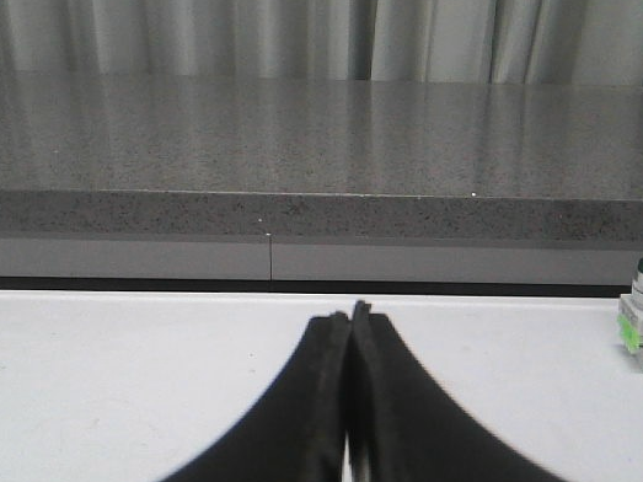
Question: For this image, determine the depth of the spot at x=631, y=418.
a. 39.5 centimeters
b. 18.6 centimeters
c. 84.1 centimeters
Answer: a

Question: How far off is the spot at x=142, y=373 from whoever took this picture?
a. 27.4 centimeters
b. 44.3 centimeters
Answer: b

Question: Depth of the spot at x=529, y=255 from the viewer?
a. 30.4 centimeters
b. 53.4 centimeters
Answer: b

